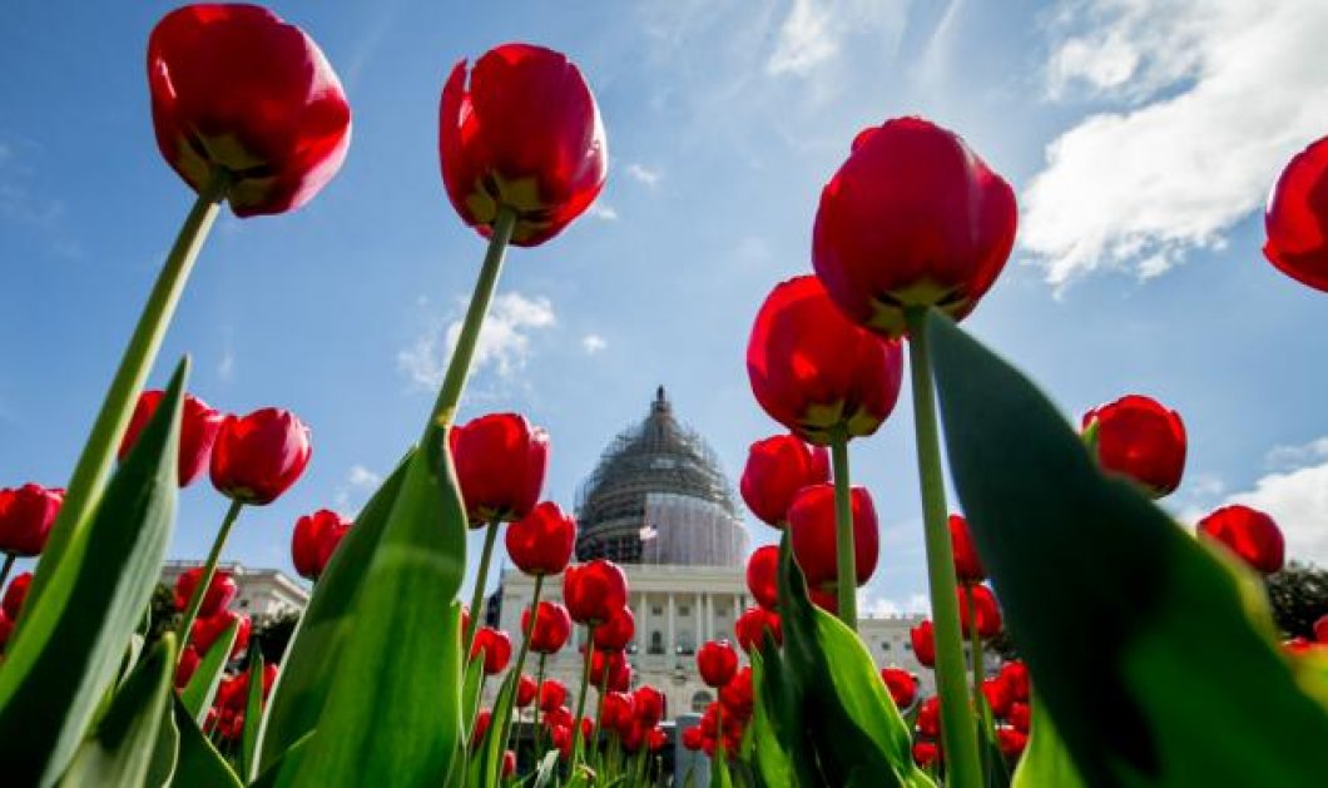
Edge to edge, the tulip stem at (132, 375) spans 0.4 inches.
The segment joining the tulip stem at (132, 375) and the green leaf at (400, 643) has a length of 4.8 inches.
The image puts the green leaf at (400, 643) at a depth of 11.7 inches.
